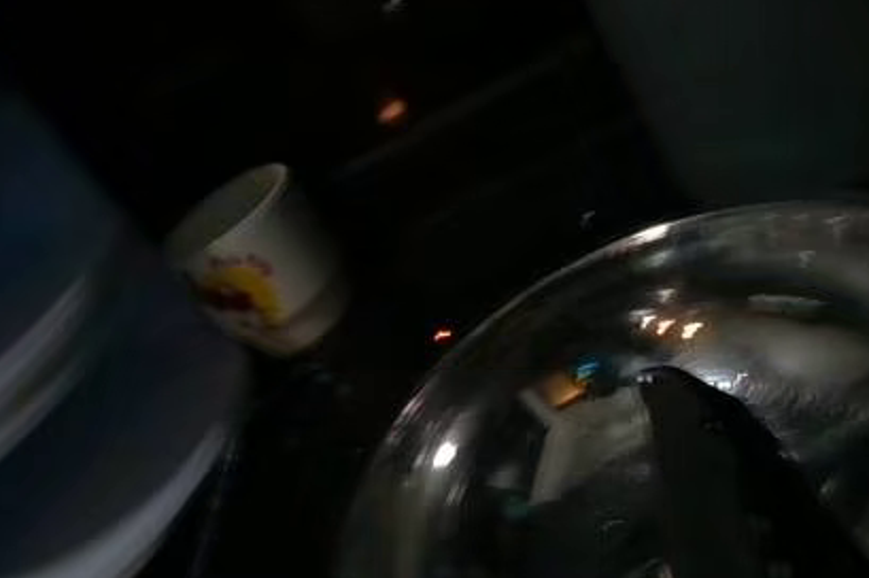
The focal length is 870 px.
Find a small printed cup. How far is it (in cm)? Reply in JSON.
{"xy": [251, 247], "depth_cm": 44.2}
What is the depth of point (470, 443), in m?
0.254
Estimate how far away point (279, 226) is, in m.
0.447
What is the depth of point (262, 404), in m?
0.456
